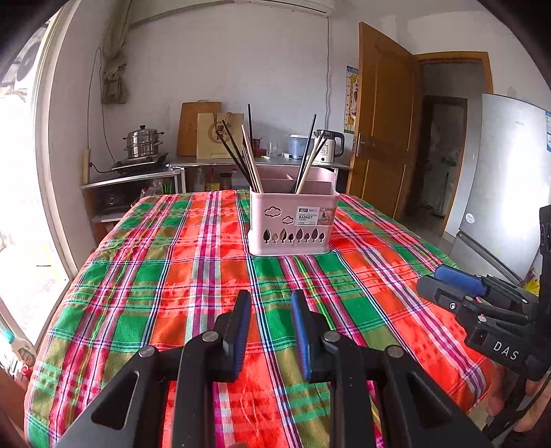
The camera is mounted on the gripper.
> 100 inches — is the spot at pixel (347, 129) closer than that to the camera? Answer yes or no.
yes
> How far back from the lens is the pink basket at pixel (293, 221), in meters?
The camera sees the pink basket at pixel (293, 221) at a depth of 0.343 meters.
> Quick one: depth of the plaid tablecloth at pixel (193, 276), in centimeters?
Measured from the camera, the plaid tablecloth at pixel (193, 276) is 29.1 centimeters away.
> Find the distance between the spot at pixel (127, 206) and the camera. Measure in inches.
The distance between the lens and the spot at pixel (127, 206) is 46.5 inches.
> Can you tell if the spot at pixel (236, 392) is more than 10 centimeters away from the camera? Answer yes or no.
yes
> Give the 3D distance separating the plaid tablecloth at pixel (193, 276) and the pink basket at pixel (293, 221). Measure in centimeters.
A straight line from the plaid tablecloth at pixel (193, 276) to the pink basket at pixel (293, 221) would be 17.8 centimeters long.
